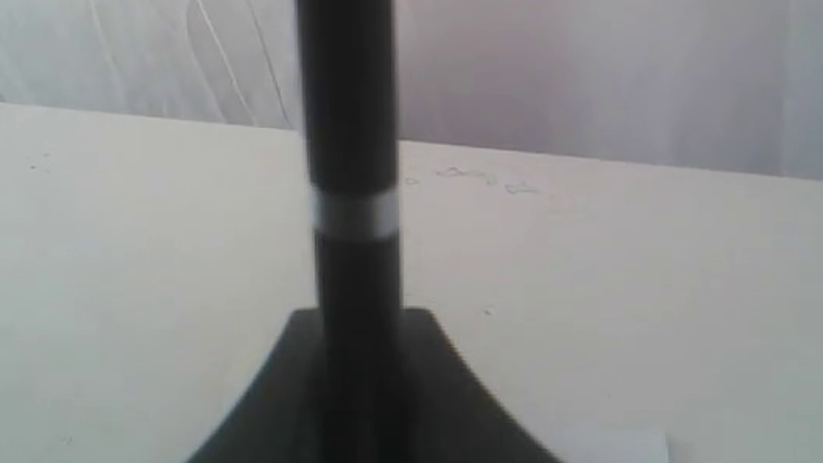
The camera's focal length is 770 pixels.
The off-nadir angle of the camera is 47 deg.
